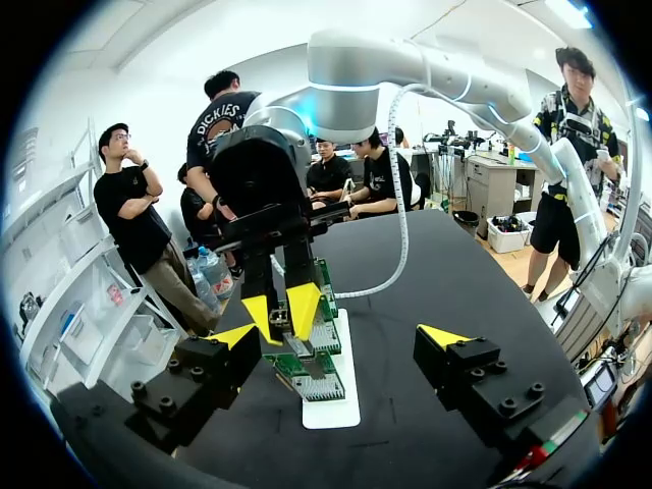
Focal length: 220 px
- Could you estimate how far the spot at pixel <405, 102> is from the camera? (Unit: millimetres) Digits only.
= 2180
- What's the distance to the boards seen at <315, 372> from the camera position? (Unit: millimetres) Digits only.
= 188
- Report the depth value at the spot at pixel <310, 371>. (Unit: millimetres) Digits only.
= 186
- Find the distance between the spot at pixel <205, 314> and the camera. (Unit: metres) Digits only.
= 1.165
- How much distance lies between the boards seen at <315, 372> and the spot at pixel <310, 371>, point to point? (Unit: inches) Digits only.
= 0.2
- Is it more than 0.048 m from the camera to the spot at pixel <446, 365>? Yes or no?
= Yes.
